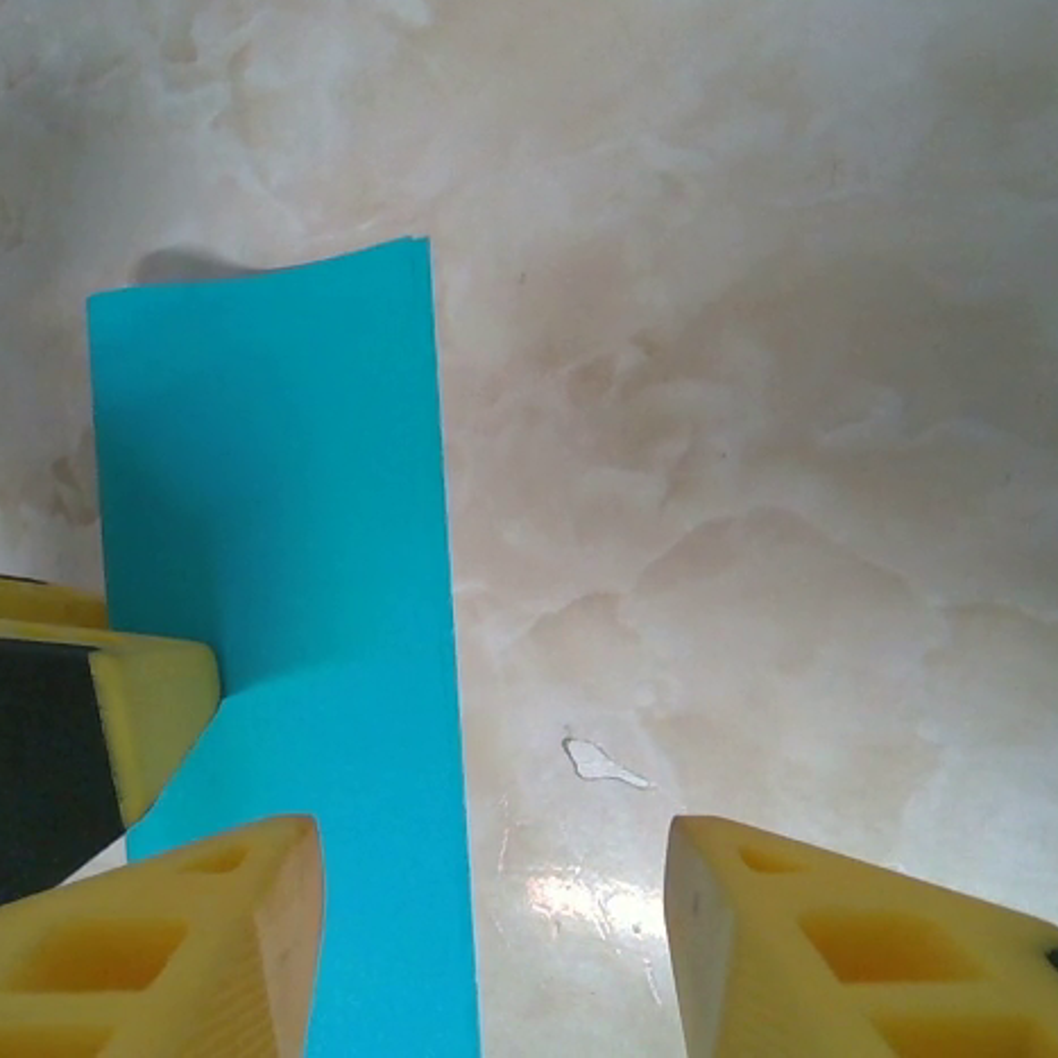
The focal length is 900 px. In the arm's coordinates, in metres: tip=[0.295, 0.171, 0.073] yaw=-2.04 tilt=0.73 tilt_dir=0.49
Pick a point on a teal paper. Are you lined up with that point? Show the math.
Teal paper: pixel (270, 456)
Going straight down, the gripper lands at: (725, 721)
Offset right in the image: about -0.102 m
Offset up in the image: about 0.044 m
Image right, in the arm's axes = (cos(yaw), sin(yaw)) = (cos(-2.04), sin(-2.04)) = (-0.452, -0.892)
Image up, in the arm's axes = (-sin(yaw), cos(yaw)) = (0.892, -0.452)
Move = offset right * image right + offset up * image up = -0.102 * (-0.452, -0.892) + 0.044 * (0.892, -0.452) = (0.085, 0.071) m
Target = tip + move = (0.295, 0.171) + (0.085, 0.071) = (0.380, 0.242) m
Length of the move = sqrt(0.085^2 + 0.071^2) = 0.111 m
Lined up (within 0.02 m)? 0.111 >= 0.02, so no
